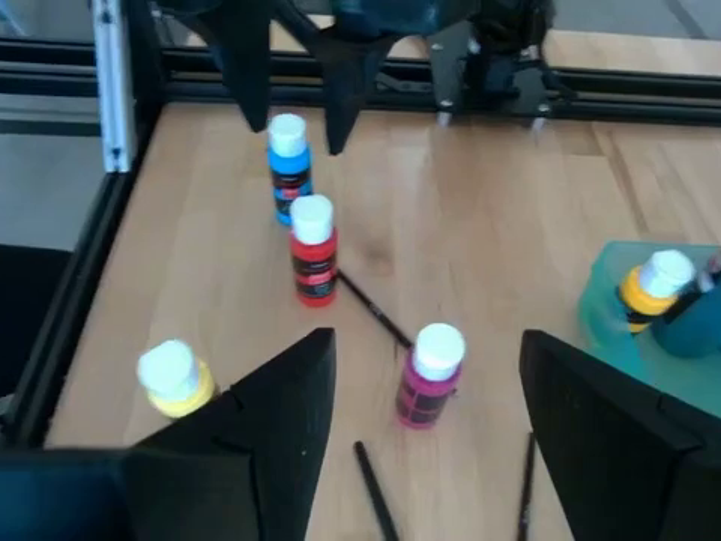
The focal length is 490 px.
A gripper heading camera-right to come level with the yellow bottle at [174, 376] halts here. Which error is this, stopped short or overshot? overshot
If the camera wanted to lean toward the yellow bottle at [174, 376], which way would it lean, left or right? left
